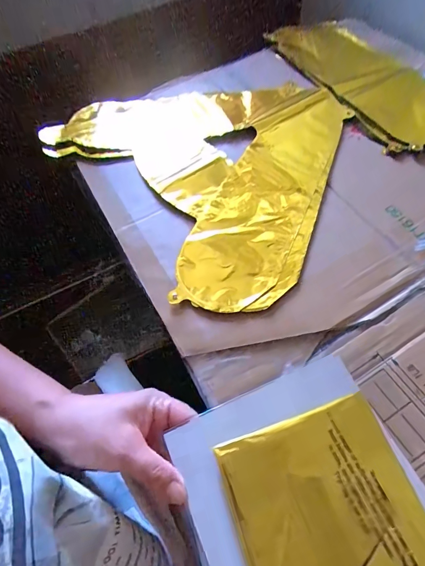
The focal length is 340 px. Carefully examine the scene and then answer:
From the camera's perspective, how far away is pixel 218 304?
33.4 centimetres

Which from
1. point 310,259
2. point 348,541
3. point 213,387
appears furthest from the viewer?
point 310,259

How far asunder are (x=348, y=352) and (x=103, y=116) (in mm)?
462

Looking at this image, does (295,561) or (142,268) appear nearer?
(295,561)

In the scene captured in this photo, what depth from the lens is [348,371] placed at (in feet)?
0.976

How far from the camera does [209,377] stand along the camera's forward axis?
1.006 ft

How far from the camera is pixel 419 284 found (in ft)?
1.105

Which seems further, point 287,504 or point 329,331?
point 329,331

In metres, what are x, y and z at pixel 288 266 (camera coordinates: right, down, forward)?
(0.080, -0.017, 0.353)

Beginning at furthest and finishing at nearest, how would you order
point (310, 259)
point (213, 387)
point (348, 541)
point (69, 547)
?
1. point (310, 259)
2. point (213, 387)
3. point (348, 541)
4. point (69, 547)

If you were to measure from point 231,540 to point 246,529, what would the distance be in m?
0.013

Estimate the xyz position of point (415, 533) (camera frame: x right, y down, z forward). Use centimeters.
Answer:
(13.8, 17.1, 23.0)

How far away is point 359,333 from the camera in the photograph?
0.315m

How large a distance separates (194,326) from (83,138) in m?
0.343

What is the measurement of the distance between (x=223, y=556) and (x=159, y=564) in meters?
0.084

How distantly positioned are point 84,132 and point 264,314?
1.271ft

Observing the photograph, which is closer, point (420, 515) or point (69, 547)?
point (69, 547)

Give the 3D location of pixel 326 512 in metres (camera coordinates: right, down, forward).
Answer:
(0.080, 0.160, 0.235)

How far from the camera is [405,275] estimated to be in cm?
34.3

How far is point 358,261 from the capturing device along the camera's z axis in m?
0.353

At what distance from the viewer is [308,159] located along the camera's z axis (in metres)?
0.435

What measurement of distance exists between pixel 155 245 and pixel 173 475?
23.7 centimetres

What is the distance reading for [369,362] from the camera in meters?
0.301
